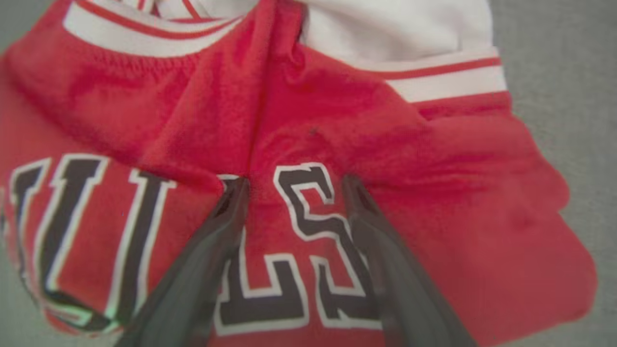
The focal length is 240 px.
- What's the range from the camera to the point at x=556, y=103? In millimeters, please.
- The point at x=556, y=103 sits about 124 millimeters away.
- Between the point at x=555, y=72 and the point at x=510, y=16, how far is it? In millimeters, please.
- approx 41 millimeters
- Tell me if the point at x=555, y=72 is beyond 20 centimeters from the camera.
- no
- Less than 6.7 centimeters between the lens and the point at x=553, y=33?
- no
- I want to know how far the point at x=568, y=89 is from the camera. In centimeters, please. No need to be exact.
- About 12 centimeters from the camera.
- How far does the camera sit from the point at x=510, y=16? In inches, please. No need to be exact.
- Approximately 5 inches.
